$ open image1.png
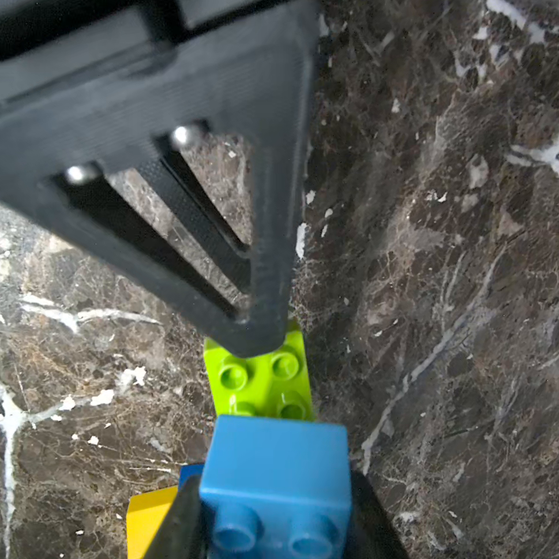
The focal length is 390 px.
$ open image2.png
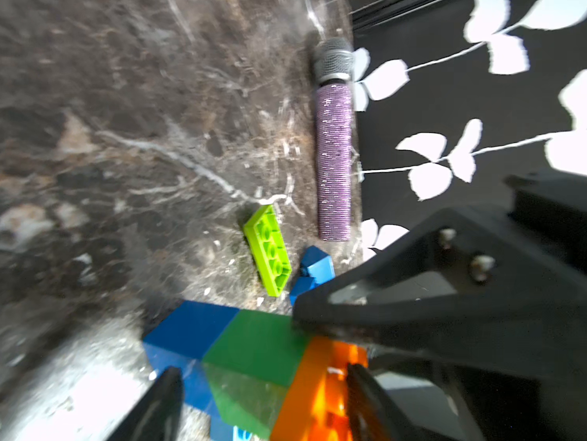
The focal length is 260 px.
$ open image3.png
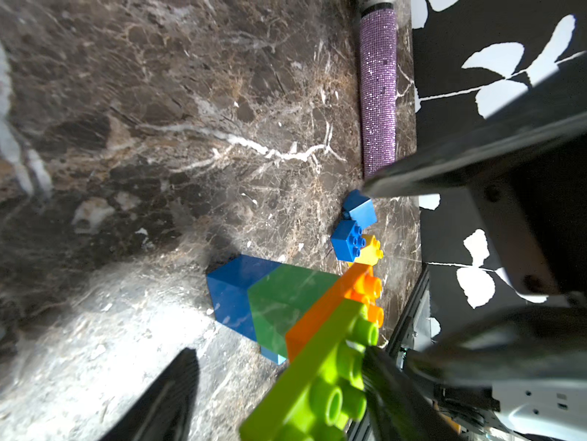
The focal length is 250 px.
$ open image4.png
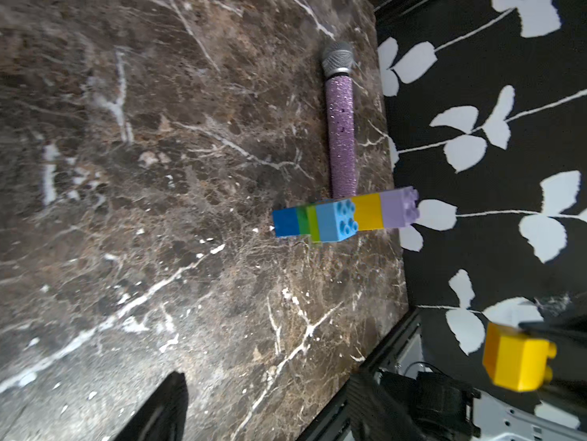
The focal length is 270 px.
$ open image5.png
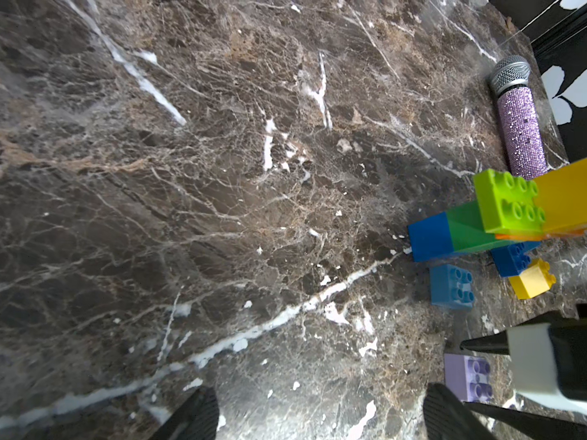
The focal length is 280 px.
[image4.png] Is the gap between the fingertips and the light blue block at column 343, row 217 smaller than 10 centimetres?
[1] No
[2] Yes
1
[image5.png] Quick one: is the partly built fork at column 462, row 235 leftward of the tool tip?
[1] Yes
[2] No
2
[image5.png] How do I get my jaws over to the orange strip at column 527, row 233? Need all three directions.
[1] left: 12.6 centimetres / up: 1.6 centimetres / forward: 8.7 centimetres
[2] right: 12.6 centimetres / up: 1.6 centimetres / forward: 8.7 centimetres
2
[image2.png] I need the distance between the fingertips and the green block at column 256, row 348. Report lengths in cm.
0.9 centimetres
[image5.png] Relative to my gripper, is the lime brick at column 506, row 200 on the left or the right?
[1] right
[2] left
1
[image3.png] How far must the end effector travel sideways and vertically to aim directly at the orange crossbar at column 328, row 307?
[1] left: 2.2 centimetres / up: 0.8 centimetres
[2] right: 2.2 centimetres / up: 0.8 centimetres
2
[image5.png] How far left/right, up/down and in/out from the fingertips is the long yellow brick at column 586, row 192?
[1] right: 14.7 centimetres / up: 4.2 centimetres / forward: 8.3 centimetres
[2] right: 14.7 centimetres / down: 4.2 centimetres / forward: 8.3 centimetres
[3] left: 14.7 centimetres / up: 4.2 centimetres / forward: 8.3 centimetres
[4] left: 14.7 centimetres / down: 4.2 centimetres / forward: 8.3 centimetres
1
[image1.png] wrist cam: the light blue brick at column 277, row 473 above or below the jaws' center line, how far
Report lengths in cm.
up: 1.5 centimetres
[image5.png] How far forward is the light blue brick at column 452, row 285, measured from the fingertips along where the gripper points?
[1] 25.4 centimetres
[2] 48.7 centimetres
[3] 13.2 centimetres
3
